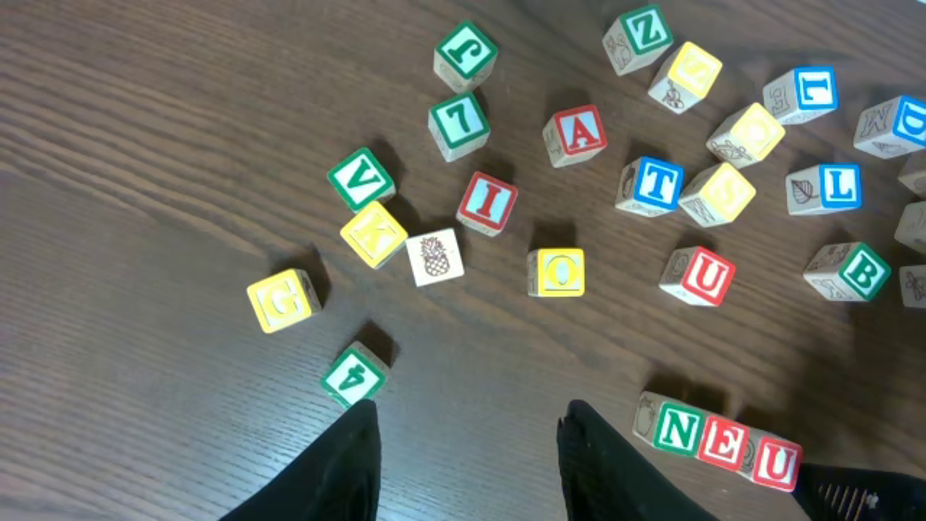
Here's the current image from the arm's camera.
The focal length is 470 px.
Would at least one of these be false in the camera view: 'the yellow-faced cube at (x=374, y=233) is right of the gripper', 'the gripper is left of the yellow-faced cube at (x=374, y=233)'? Answer: yes
A crop window is centered on the yellow-faced cube at (x=374, y=233). To re-center it on the yellow cube at (x=718, y=194), which way should it slide, left or right? Answer: right
If a scanner moves across this frame right to left, which of the yellow cube at (x=718, y=194) or the pineapple-picture cube at (x=436, y=259) gets scanned earlier? Answer: the yellow cube
